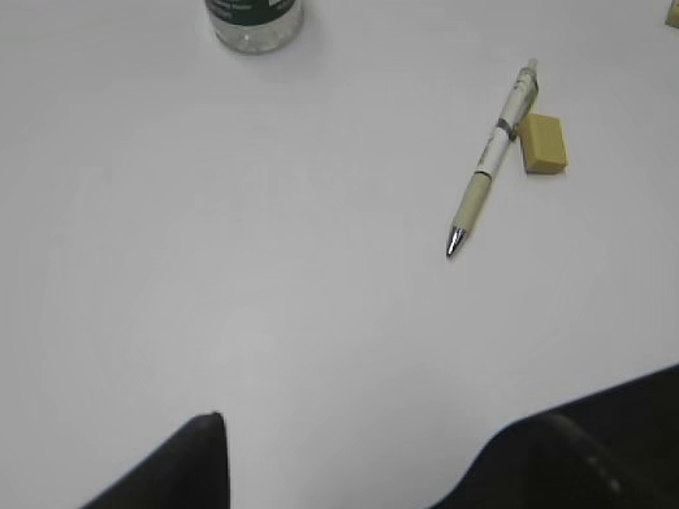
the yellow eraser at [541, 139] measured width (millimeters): 22
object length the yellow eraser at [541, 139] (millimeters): 35
